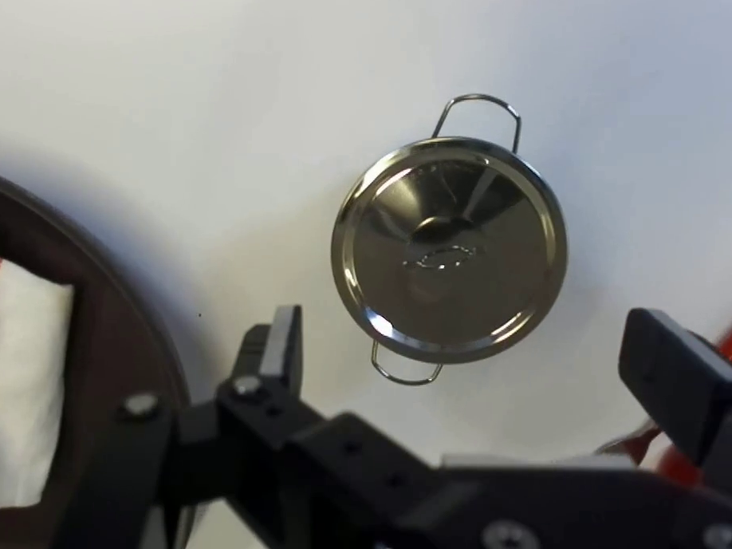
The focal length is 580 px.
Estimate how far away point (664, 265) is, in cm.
30.9
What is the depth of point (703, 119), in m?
0.288
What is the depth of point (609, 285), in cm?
31.5
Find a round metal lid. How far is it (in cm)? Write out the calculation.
Pixel: (450, 227)
Opposite edges: (448, 137), (448, 363)
Size in the image = 363 - 137 = 226 px
True size ~ 10.2 cm
Distance from the camera = focal length * true size / size in the image = 580 * 10.2 / 226 = 26.2 cm
